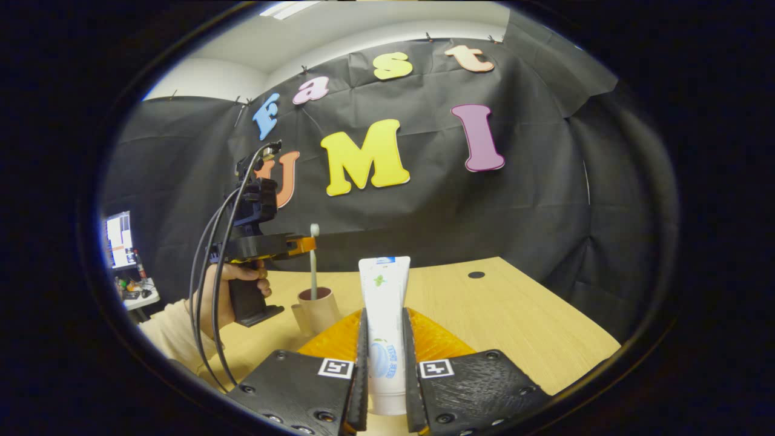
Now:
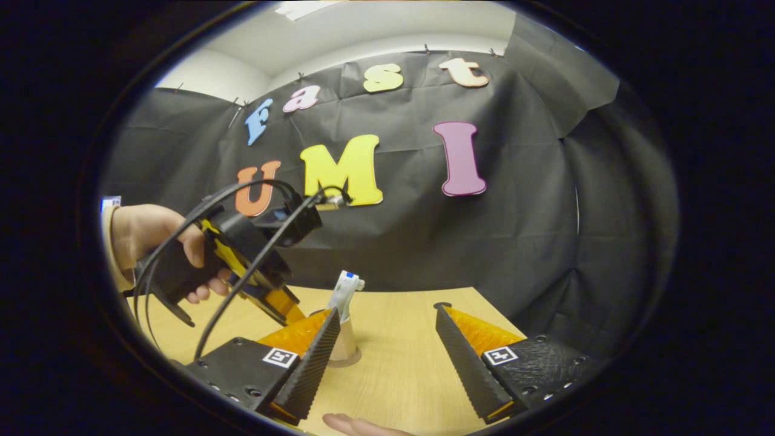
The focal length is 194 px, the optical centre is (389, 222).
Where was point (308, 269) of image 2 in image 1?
[339, 252]
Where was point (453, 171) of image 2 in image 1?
[474, 149]
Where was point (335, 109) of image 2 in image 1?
[349, 97]
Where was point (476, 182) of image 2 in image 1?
[496, 158]
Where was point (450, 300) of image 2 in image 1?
[482, 269]
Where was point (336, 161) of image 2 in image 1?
[359, 146]
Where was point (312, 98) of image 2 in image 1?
[322, 88]
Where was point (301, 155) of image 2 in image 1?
[322, 143]
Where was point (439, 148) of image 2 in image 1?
[458, 129]
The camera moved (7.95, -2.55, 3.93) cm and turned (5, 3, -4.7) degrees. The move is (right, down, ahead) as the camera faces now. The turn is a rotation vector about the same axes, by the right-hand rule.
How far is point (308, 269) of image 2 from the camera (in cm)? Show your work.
In image 1: (339, 252)
Lens distortion: too large to triangulate
Depth by eye ~ 74.5 cm
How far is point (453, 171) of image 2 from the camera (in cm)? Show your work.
In image 1: (474, 149)
Lens distortion: too large to triangulate
Depth by eye ~ 61.5 cm
